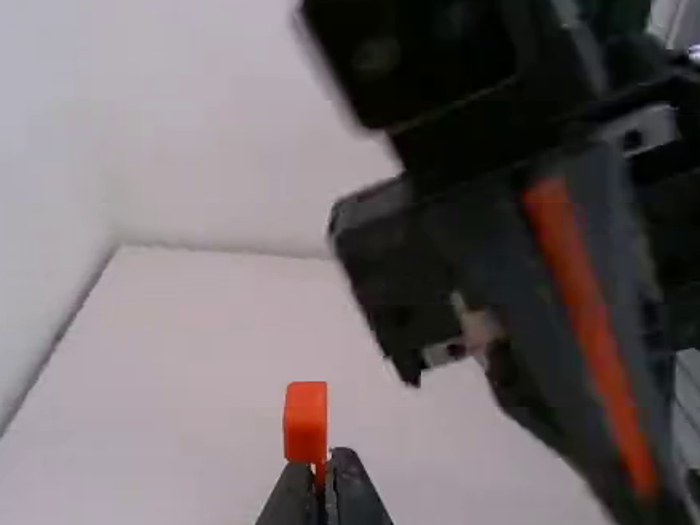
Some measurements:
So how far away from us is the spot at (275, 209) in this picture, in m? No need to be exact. 0.98 m
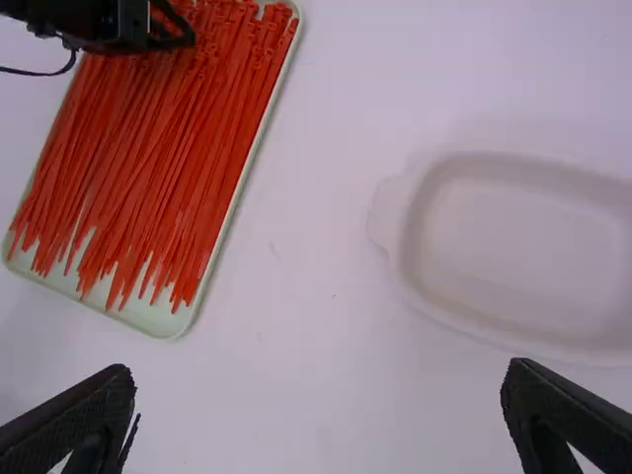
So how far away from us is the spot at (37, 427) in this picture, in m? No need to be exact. 0.06 m
